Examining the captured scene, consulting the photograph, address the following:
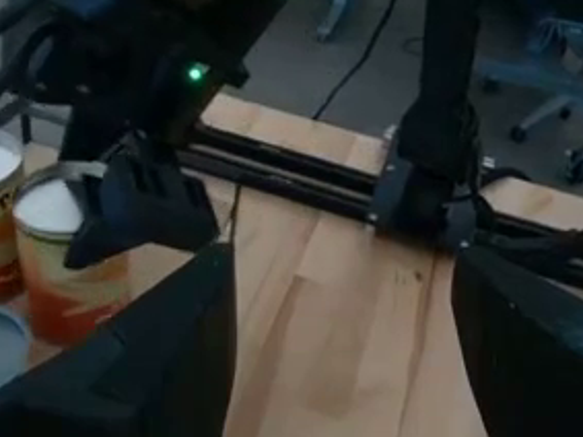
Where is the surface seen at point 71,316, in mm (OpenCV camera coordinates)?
(-136, 59, 416)

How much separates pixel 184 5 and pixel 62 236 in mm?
164

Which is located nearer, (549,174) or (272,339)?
(272,339)

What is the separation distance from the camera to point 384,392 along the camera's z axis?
24.76 inches

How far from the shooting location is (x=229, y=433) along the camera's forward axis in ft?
1.891

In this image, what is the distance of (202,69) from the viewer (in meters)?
0.325

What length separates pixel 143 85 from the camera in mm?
323

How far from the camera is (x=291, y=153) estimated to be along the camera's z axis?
0.872 meters

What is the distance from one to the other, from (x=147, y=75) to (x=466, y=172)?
0.507m

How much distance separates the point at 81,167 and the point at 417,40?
3.209 meters

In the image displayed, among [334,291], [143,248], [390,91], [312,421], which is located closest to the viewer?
[143,248]

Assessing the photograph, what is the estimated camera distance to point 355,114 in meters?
2.752

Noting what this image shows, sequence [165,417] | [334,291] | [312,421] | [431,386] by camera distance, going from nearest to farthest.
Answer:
[165,417] < [312,421] < [431,386] < [334,291]

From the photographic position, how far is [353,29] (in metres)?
3.406

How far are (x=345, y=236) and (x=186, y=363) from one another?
28.45 inches

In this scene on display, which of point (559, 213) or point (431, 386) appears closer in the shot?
point (431, 386)

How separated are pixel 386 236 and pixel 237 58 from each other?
1.647 ft

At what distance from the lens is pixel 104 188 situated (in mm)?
319

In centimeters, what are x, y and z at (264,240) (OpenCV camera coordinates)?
(-3.0, 2.3, 76.5)

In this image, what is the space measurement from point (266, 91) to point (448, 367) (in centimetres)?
226.7

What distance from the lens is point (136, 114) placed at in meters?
0.336

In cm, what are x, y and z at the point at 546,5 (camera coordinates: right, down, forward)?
(97.9, -81.8, 248.4)

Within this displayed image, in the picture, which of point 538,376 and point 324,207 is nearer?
point 538,376
